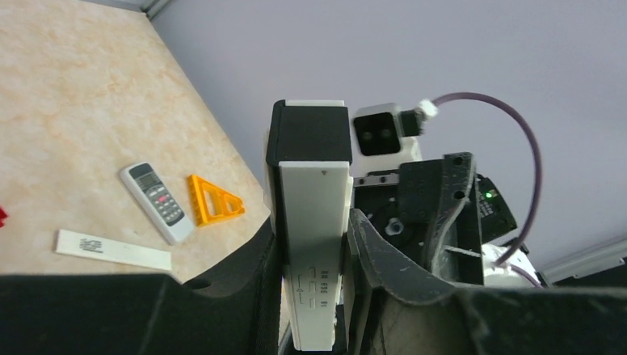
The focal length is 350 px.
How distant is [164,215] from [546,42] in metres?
0.772

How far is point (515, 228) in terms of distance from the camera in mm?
315

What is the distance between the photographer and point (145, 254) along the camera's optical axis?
18.88 inches

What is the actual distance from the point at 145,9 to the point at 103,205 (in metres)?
0.568

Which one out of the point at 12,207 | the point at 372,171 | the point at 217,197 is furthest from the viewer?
the point at 217,197

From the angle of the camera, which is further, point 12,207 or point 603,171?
point 603,171

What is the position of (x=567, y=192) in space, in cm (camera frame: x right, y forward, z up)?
(55.7, 75.1, -3.2)

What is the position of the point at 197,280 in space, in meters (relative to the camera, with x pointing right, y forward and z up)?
(-0.026, 0.080, -0.023)

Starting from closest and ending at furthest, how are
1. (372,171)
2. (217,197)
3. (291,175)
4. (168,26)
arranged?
(291,175)
(372,171)
(217,197)
(168,26)

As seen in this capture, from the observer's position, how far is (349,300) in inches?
4.40

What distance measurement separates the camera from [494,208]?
0.316 metres

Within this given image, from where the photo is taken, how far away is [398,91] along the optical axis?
76.8cm

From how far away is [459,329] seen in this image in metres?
0.038

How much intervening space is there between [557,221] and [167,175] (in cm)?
82.6

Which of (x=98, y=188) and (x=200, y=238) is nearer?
(x=98, y=188)

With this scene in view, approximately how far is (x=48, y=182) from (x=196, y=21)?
1.812ft

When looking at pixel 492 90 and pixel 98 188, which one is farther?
pixel 492 90

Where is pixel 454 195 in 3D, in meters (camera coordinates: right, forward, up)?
(0.098, 0.242, -0.012)

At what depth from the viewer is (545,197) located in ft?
2.515

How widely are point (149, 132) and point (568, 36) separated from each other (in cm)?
81.0

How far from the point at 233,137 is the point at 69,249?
517mm

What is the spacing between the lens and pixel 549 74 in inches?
27.16

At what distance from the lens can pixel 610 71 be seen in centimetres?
66.4
